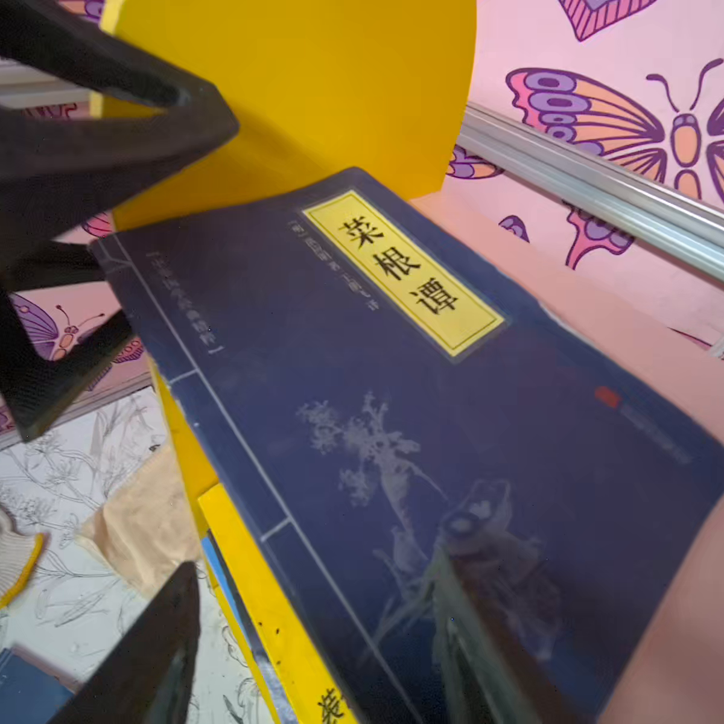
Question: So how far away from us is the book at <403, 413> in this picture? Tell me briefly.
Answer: Somewhere near 4.9 in.

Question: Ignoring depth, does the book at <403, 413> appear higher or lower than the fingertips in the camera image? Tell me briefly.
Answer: In the camera image, the book at <403, 413> appears higher than the fingertips.

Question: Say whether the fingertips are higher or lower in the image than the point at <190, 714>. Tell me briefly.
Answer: The fingertips are higher in the image.

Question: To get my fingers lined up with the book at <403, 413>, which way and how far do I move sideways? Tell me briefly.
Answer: My estimate is 1.1 in to the right.

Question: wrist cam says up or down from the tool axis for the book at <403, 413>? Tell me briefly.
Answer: I'd say up.

